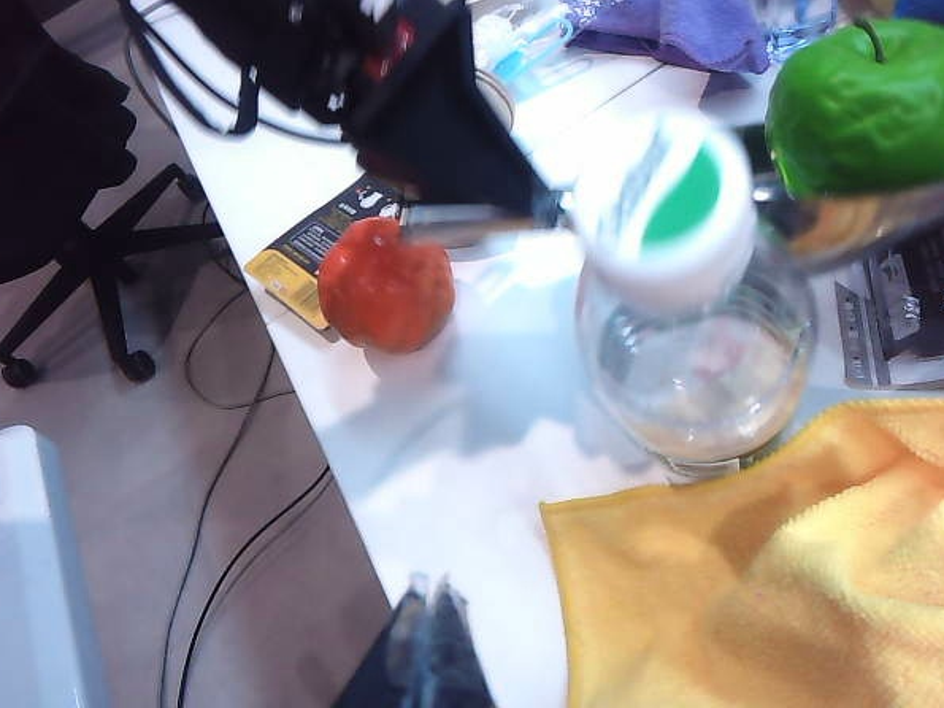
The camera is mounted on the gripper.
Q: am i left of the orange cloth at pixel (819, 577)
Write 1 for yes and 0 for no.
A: 1
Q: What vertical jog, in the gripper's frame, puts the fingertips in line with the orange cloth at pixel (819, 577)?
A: Down 8.8 cm.
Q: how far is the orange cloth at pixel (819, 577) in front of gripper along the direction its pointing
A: 7.9 cm.
